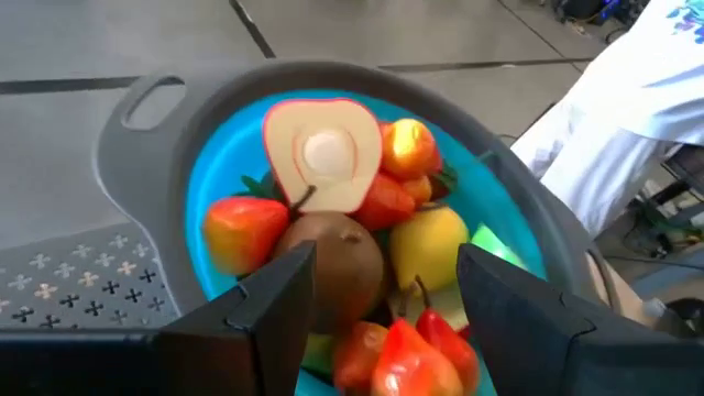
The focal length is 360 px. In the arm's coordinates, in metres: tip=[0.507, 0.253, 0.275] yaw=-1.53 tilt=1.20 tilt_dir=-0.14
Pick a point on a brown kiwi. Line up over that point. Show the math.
Brown kiwi: at (334, 259)
Going straight down, the gripper lands at: (331, 328)
Error right in the picture ≈ -0.007 m
Error up in the picture ≈ 0.018 m
Picture right, in the arm's axes = (cos(yaw), sin(yaw)) = (cos(-1.53), sin(-1.53)) = (0.041, -0.999)
Picture up, in the arm's axes = (-sin(yaw), cos(yaw)) = (0.999, 0.041)
Move = error right × picture right + error up × picture up = -0.007 × (0.041, -0.999) + 0.018 × (0.999, 0.041) = (0.018, 0.008) m
Goal = tip + move = (0.507, 0.253) + (0.018, 0.008) = (0.525, 0.261) m
Length of the move = √(0.018² + 0.008²) = 0.01970 m
Lined up before the move (within 0.02 m)? 0.01970 < 0.02, so yes
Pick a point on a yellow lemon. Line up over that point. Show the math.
Yellow lemon: at (433, 242)
Going straight down, the gripper lands at: (331, 328)
Error right in the picture ≈ 0.047 m
Error up in the picture ≈ 0.049 m
Picture right, in the arm's axes = (cos(yaw), sin(yaw)) = (cos(-1.53), sin(-1.53)) = (0.041, -0.999)
Picture up, in the arm's axes = (-sin(yaw), cos(yaw)) = (0.999, 0.041)
Move = error right × picture right + error up × picture up = 0.047 × (0.041, -0.999) + 0.049 × (0.999, 0.041) = (0.051, -0.045) m
Goal = tip + move = (0.507, 0.253) + (0.051, -0.045) = (0.558, 0.208) m
Length of the move = √(0.051² + (-0.045)²) = 0.068 m
Lined up before the move (within 0.02 m)? 0.068 ≥ 0.02, so no
